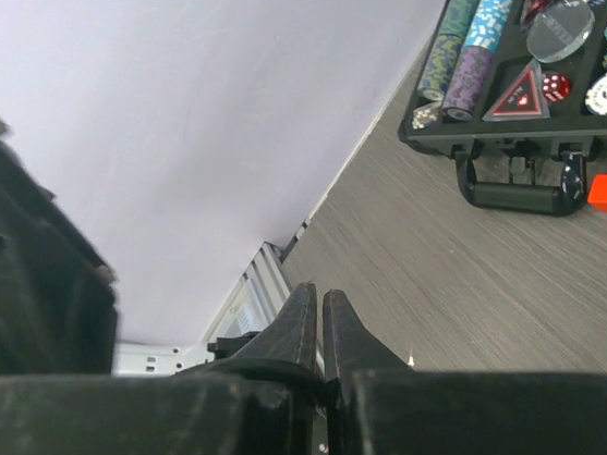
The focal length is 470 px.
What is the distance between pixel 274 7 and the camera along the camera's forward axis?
2.170ft

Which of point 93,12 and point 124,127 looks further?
point 124,127

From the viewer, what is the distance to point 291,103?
74.3 cm

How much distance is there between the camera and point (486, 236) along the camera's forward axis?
478 mm

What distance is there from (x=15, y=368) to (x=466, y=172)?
43.3cm

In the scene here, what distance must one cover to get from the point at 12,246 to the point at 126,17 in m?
0.539

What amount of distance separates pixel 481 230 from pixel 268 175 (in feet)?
1.329

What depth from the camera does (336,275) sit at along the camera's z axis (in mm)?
659

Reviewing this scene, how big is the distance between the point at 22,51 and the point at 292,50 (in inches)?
13.64

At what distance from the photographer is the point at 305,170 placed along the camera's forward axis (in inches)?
32.06

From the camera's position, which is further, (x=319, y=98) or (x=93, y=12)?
(x=319, y=98)

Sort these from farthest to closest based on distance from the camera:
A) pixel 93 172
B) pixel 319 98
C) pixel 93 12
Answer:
pixel 319 98 > pixel 93 172 > pixel 93 12

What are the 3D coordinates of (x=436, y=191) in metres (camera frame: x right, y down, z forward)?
(0.160, -0.044, 0.559)

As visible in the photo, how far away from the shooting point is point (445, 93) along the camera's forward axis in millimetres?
528

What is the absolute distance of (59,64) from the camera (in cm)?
61.7

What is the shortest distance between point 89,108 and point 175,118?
4.44 inches

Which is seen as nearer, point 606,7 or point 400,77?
point 606,7

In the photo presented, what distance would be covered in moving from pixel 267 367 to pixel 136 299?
32.21 inches

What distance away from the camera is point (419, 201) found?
0.576m

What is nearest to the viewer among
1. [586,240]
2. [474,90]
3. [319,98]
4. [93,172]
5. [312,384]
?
[312,384]

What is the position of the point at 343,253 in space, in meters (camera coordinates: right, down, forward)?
(0.058, 0.036, 0.666)

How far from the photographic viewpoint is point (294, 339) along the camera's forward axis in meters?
0.098

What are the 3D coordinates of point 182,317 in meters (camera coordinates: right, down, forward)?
(-0.225, 0.170, 0.895)
